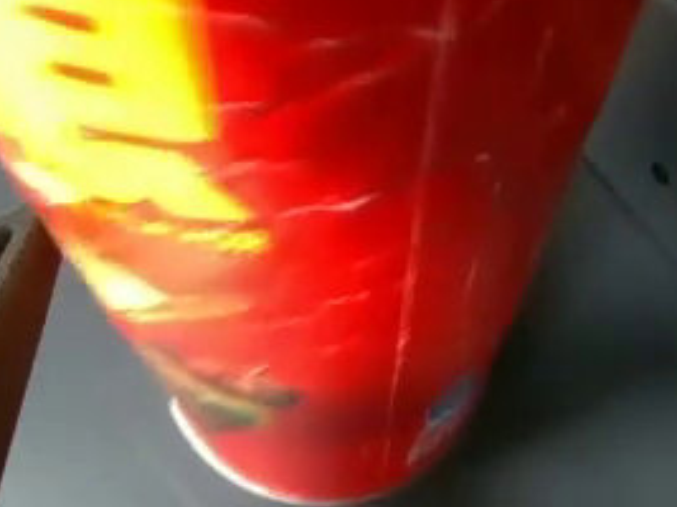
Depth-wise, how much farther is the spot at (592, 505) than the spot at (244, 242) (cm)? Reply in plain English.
About 9 centimetres.

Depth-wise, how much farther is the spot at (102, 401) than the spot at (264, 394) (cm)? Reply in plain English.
About 7 centimetres.

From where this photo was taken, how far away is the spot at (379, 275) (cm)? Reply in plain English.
Somewhere near 8 centimetres.

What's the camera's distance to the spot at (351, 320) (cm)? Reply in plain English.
9 centimetres.

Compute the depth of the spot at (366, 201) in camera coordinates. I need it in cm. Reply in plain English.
7 centimetres, roughly.

